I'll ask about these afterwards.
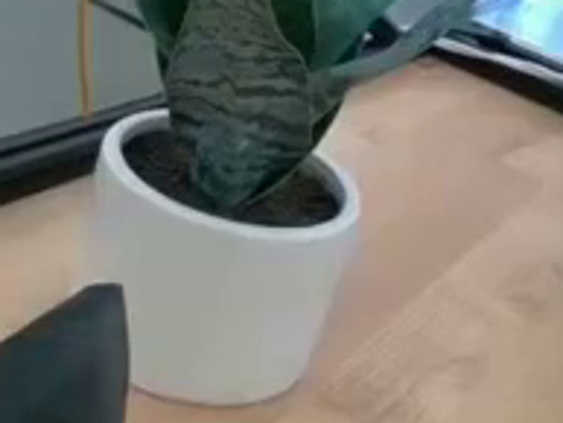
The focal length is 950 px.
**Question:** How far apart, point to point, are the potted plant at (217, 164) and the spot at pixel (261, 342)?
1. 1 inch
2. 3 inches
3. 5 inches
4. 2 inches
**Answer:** 2

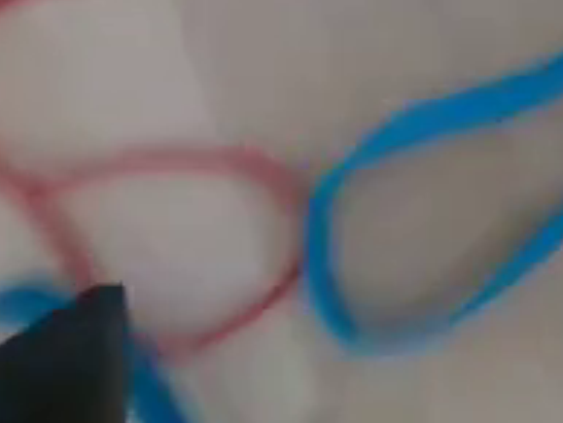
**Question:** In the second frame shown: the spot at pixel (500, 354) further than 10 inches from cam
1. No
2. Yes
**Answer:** 1

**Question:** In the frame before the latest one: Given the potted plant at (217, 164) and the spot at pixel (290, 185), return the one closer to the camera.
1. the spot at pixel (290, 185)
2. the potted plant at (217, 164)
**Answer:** 2

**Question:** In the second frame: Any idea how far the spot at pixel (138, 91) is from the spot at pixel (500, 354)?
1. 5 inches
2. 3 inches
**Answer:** 2

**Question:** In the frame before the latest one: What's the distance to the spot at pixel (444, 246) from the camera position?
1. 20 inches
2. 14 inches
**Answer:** 1

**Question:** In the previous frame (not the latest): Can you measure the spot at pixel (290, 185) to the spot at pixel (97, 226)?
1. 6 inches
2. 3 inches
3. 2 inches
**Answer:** 2

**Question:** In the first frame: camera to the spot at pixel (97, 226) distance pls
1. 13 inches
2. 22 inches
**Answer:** 1

